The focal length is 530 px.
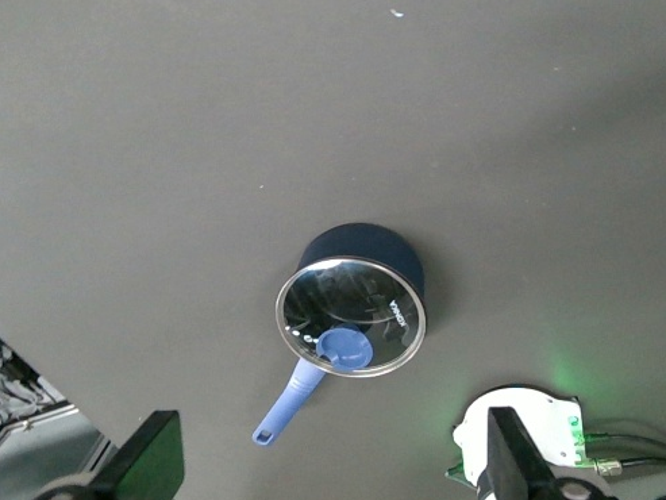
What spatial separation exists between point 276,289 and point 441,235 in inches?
8.98

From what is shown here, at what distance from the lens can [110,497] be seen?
119 mm

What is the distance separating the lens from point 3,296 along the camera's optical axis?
0.79 metres

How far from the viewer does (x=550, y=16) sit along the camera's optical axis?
46.6 centimetres

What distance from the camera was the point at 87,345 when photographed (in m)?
0.81

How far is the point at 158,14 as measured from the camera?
531mm

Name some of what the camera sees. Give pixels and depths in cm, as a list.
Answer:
- blue handle [285, 408]: 67.5 cm
- saucepan [351, 304]: 57.5 cm

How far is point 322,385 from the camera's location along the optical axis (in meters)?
0.77

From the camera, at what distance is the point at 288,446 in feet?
2.83

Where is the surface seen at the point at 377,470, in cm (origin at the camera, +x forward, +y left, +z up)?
(86.0, -7.4, -36.3)

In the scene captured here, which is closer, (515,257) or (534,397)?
(515,257)

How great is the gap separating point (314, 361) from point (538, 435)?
310 millimetres

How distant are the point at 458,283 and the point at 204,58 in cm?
38.5

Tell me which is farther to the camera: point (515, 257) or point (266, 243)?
point (266, 243)

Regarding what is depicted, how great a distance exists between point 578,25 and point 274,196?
0.36 meters

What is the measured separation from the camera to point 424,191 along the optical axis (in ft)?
1.91

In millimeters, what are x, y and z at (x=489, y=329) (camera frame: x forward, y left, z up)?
(667, -203, -102)

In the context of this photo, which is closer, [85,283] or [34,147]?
[34,147]
